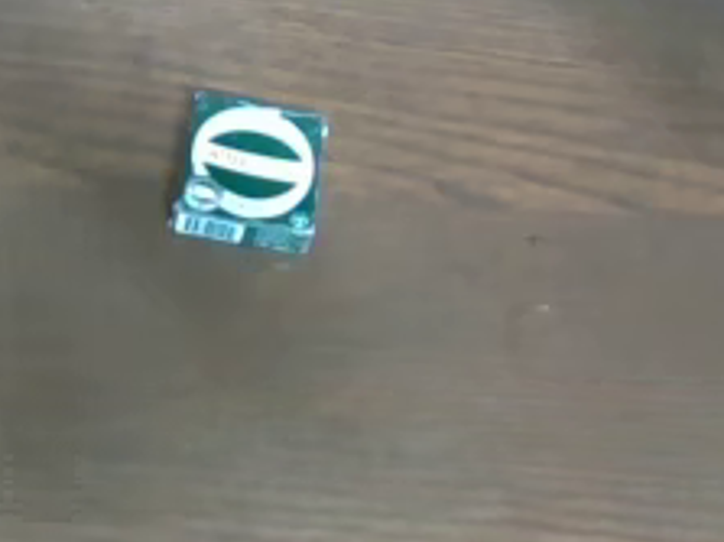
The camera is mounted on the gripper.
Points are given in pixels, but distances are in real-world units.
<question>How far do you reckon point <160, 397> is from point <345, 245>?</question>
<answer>approx. 117 mm</answer>
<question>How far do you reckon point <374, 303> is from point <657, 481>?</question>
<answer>approx. 152 mm</answer>
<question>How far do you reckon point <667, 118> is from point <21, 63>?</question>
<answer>approx. 335 mm</answer>
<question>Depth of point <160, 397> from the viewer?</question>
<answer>approx. 454 mm</answer>
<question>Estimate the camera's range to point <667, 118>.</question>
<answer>approx. 591 mm</answer>
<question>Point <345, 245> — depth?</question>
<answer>approx. 509 mm</answer>
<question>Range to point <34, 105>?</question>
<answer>approx. 492 mm</answer>
